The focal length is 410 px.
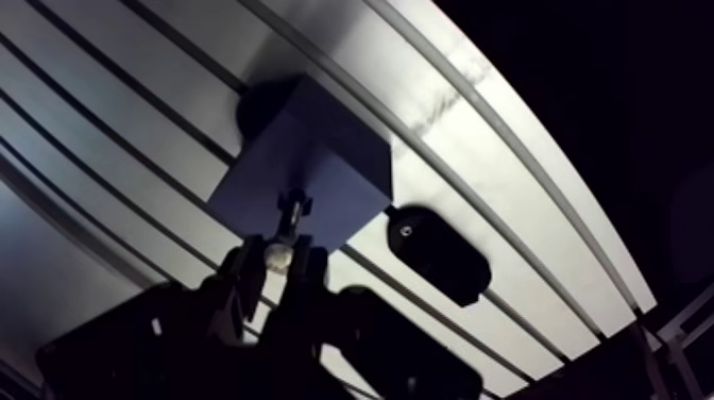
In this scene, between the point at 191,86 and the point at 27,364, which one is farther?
the point at 27,364

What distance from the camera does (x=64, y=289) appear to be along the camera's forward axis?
37.3 centimetres

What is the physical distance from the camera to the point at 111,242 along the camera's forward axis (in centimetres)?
34.2

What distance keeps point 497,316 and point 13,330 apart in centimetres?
67.7

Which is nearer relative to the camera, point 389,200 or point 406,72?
point 389,200

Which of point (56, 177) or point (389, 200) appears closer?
point (389, 200)

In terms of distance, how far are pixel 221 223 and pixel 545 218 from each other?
25.8 cm

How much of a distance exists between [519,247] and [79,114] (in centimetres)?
37.8

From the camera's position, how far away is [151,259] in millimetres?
346

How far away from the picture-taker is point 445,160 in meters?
0.273

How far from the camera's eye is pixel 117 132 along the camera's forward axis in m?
0.275

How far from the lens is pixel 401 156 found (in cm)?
27.5

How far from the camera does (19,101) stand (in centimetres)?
26.0

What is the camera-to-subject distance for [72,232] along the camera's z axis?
1.080ft

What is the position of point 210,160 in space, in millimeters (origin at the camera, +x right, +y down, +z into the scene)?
(-104, -37, 286)

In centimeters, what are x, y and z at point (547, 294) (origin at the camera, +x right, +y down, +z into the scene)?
(17.9, 7.6, 33.8)

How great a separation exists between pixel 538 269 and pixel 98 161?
390 mm

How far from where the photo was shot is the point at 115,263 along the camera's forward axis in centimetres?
34.8

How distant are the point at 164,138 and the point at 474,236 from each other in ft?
0.815

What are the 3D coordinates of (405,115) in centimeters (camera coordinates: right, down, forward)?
(3.4, -6.2, 25.7)

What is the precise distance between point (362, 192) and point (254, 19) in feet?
0.421

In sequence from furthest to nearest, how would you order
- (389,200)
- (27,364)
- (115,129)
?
(27,364) → (115,129) → (389,200)

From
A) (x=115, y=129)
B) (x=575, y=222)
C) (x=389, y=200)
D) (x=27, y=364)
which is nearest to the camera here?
(x=389, y=200)
